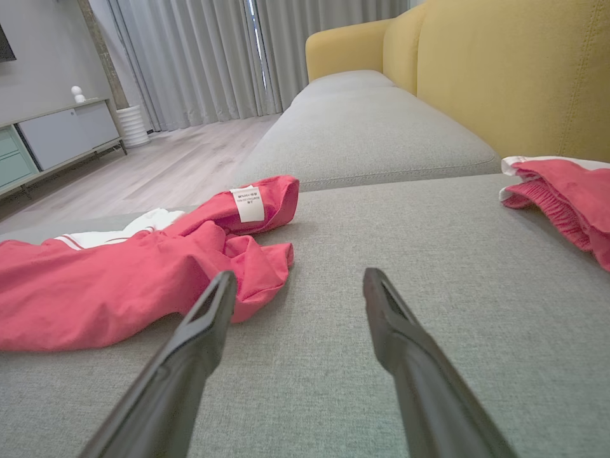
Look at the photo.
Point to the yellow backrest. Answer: (555, 77)
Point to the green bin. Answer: can't see any green bin
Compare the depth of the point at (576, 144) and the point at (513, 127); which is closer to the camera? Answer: the point at (576, 144)
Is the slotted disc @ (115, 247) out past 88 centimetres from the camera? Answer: not in this picture
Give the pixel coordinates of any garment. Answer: (79, 287)
